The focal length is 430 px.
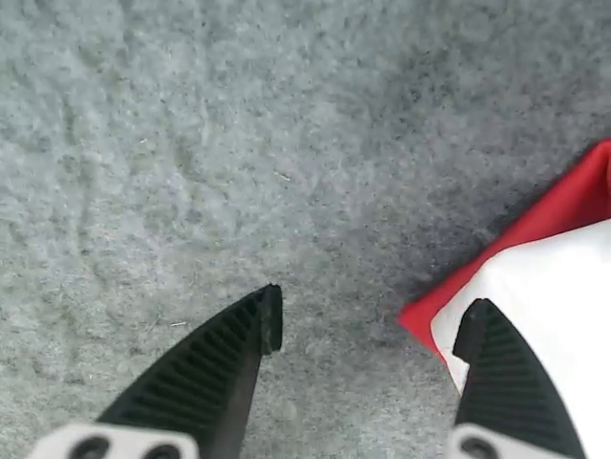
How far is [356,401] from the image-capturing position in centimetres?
21.8

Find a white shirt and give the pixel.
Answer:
(544, 306)

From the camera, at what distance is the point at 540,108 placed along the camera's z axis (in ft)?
0.496

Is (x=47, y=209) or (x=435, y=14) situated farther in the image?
(x=47, y=209)

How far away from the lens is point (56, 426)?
24.1 cm

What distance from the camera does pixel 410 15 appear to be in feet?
0.463

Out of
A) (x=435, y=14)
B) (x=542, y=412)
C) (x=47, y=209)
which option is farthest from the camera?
(x=47, y=209)

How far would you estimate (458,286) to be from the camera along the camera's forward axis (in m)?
0.171

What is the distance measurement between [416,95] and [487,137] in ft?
0.100

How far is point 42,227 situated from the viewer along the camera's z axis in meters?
0.184

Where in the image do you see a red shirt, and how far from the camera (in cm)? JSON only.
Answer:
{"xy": [563, 201], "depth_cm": 16.0}

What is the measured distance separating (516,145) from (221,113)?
0.351 ft

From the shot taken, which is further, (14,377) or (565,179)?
(14,377)

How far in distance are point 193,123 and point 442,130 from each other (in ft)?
0.298

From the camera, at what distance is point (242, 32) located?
146mm

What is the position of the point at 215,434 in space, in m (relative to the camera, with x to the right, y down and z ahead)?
(-0.016, 0.039, 0.082)

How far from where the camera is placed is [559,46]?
0.467ft

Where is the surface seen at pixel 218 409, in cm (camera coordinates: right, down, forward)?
(-1.6, 3.7, 8.7)

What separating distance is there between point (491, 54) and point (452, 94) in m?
0.017
